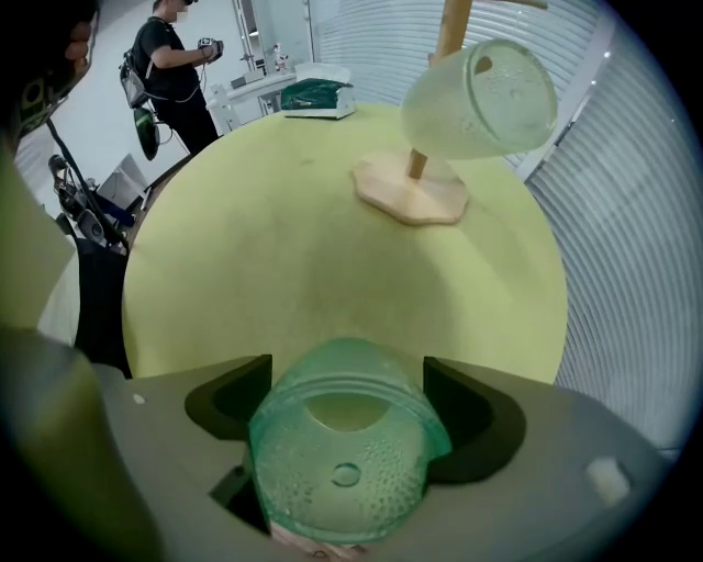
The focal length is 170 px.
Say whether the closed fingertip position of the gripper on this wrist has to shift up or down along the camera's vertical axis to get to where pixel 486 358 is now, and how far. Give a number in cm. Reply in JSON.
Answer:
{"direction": "down", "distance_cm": 2.0}

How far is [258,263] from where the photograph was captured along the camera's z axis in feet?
0.502

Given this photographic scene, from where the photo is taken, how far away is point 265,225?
6.71 inches

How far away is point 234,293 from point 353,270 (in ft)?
0.385

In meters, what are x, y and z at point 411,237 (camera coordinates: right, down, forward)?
(0.063, -0.042, 0.163)

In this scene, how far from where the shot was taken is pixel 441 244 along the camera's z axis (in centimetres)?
16.1

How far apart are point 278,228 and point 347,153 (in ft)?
0.570

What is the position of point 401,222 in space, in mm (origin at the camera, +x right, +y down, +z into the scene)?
(55, -60, 170)

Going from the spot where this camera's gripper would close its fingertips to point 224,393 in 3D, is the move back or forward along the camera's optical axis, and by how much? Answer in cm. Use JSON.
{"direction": "back", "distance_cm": 6.0}

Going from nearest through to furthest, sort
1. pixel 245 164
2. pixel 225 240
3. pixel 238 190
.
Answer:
pixel 225 240 < pixel 238 190 < pixel 245 164

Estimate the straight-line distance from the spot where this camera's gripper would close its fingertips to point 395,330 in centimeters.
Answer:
5.1

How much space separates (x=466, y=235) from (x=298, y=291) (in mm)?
192

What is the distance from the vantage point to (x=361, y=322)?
0.438 ft

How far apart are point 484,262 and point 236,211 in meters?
0.304

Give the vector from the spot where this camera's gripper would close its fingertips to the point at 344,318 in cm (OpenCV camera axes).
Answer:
(0.2, -1.9, 2.8)

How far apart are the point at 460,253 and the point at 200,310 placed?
280 millimetres

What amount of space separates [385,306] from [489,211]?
0.688 feet

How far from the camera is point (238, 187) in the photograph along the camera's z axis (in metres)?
0.200

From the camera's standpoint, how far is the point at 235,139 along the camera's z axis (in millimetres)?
276

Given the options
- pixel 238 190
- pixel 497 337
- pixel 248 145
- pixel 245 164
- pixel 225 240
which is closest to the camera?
pixel 497 337

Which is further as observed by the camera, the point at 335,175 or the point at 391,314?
the point at 335,175

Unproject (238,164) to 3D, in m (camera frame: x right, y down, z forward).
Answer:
(-0.199, -0.203, 0.227)

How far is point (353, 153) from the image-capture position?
228 millimetres

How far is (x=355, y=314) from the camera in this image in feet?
0.446

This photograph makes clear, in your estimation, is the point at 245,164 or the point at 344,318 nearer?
the point at 344,318

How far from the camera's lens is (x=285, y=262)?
153 millimetres
